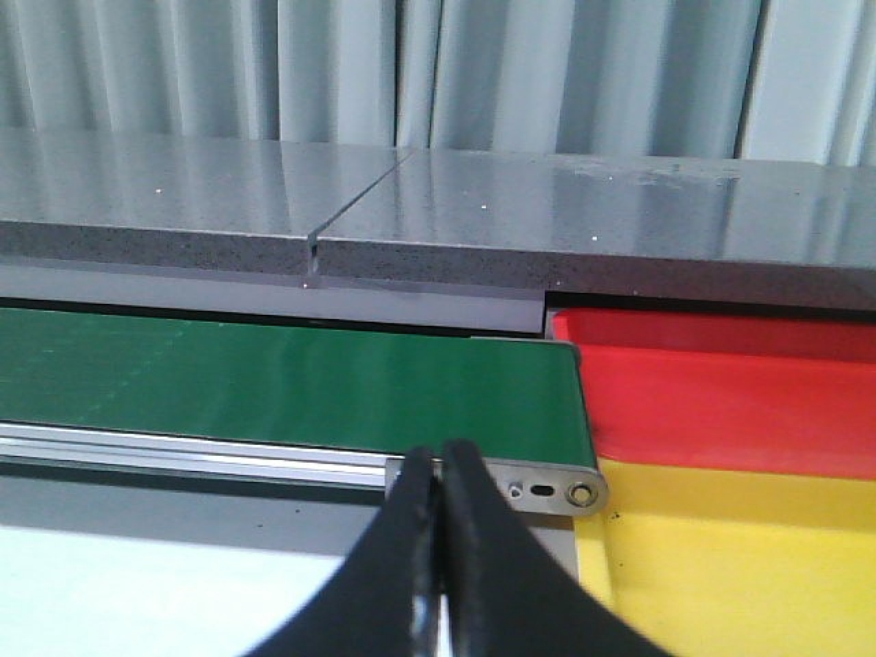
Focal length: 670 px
**Is the yellow tray @ [741, 561] found on the right side of the jaws from the camera's view?**
yes

**Robot, how far up or down in your own frame do you need to shift to line up with the yellow tray @ [741, 561] in centimeters? Roughly is fine.**
down 19

**Give the along-axis distance from the fingertip plane to the yellow tray @ [741, 561]. Measure in centimeters. Roughly is fine. Digits only.**
21

